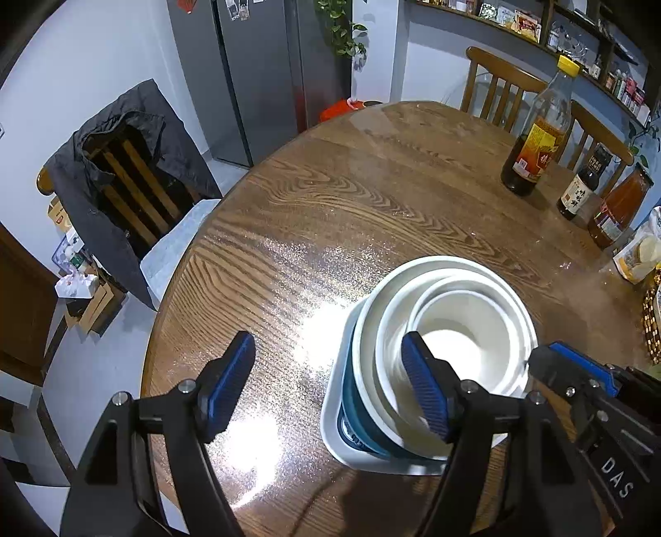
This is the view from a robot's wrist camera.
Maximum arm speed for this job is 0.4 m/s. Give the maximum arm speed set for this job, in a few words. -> 0.4 m/s
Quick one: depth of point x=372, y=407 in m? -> ~0.12 m
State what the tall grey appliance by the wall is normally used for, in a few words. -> Keeping food cold
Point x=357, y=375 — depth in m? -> ~0.13 m
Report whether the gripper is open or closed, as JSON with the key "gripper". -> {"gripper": "open"}
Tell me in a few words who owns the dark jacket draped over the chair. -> Can't tell from the photo
